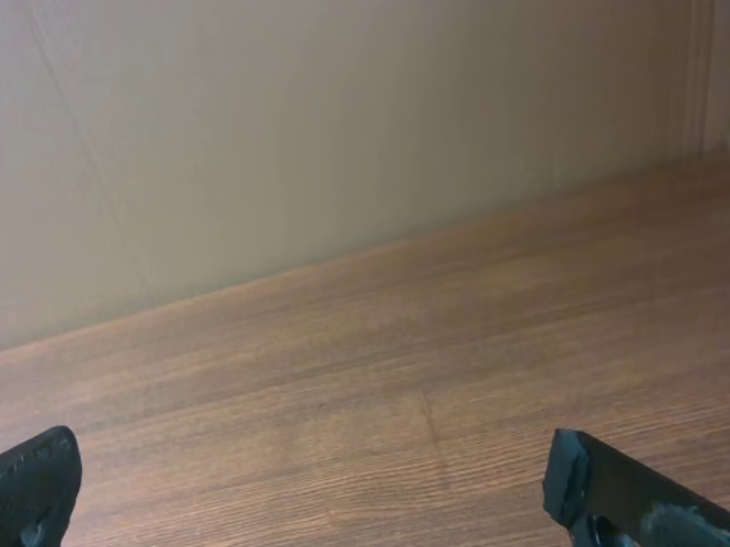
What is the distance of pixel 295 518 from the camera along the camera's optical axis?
29.8 cm

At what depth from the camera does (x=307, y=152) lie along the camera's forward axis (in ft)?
1.892

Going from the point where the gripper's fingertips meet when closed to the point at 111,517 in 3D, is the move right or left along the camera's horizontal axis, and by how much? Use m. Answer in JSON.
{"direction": "left", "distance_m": 0.167}

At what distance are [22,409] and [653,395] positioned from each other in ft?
1.832

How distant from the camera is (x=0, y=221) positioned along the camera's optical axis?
554 mm

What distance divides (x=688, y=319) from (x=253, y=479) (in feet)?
1.095

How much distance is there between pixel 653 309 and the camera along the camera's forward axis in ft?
1.311

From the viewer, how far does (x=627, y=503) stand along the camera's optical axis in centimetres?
7.7

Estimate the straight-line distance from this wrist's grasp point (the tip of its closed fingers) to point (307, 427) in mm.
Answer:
285

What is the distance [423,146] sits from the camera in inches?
23.38

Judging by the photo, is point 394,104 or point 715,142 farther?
point 715,142

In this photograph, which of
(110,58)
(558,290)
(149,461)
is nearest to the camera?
(149,461)

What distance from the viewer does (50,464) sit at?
0.262ft

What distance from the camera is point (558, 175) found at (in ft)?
2.077

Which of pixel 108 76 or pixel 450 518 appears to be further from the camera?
pixel 108 76

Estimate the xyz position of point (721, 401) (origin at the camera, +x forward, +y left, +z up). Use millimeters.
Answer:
(311, -211, -76)

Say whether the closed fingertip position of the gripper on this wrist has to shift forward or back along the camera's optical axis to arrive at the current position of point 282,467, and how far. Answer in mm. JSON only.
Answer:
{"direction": "forward", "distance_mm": 243}

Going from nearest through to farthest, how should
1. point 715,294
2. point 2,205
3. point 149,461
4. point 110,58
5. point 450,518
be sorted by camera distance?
point 450,518 < point 149,461 < point 715,294 < point 110,58 < point 2,205

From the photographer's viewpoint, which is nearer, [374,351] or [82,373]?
[374,351]

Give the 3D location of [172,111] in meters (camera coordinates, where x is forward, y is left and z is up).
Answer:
(0.534, 0.216, 0.182)

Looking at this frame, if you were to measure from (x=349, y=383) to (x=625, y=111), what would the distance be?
18.78 inches

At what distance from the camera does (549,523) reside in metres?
0.266

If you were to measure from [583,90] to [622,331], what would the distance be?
1.106 ft

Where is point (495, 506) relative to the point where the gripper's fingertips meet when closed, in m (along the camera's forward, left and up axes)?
(0.186, -0.080, -0.095)

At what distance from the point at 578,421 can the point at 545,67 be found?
422mm

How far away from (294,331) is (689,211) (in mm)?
413

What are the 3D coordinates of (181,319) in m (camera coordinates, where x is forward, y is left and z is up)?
(0.574, 0.220, -0.055)
